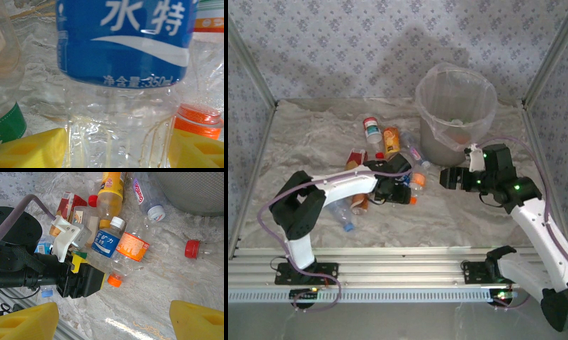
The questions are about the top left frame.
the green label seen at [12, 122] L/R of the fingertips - left
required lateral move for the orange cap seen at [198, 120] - right
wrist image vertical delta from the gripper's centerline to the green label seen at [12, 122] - 19 millimetres up
